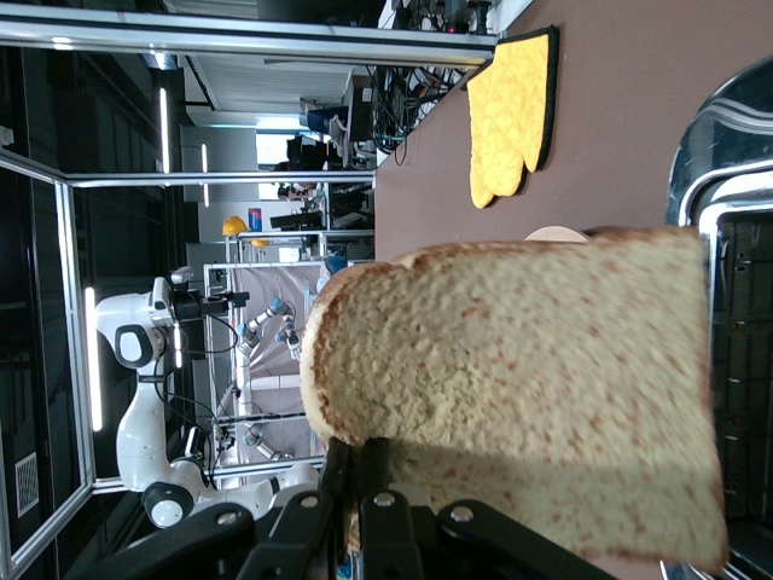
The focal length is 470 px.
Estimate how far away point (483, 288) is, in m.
0.16
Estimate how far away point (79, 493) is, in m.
1.54
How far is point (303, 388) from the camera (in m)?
0.16
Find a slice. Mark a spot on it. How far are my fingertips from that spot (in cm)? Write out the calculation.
Where the fingertips would meet: at (358, 462), depth ~ 16.4 cm
Slice: at (519, 387), depth ~ 16.2 cm
Ahead = object depth - fingertip depth = 16.2 - 16.4 = -0.2 cm
Right of the fingertips ~ 5.6 cm
Down from the fingertips ~ -2.7 cm
Total distance = sqrt(ahead**2 + right**2 + down**2) = sqrt((-0.2)**2 + 5.6**2 + (-2.7)**2) = 6.2 cm
